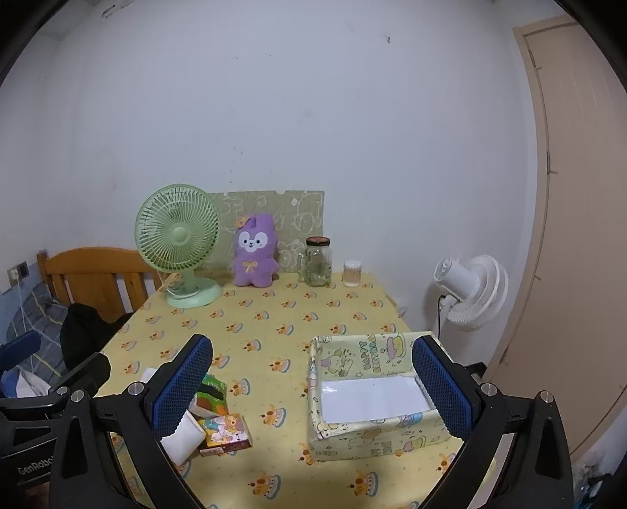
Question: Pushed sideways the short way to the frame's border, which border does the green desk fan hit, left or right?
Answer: Left

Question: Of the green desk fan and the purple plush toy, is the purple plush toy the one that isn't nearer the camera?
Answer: Yes

